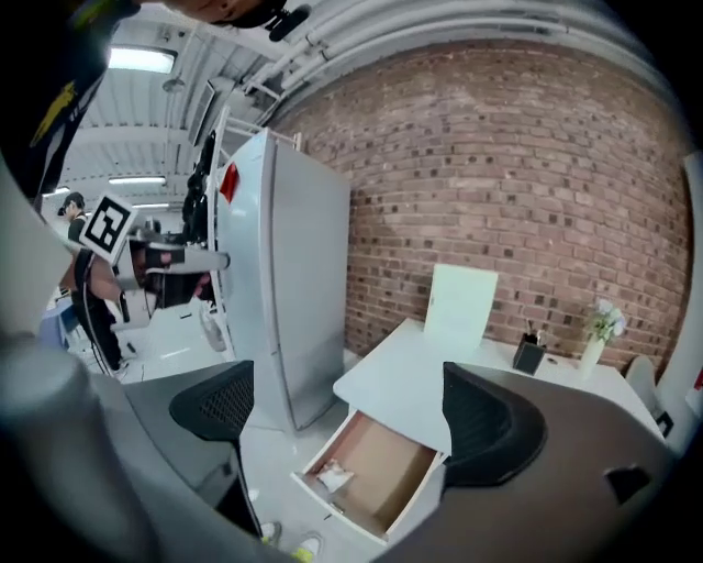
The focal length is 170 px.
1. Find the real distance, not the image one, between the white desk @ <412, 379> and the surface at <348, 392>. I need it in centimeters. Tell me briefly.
approx 19.3 cm
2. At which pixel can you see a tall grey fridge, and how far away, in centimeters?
<280, 313>, 60.0 cm
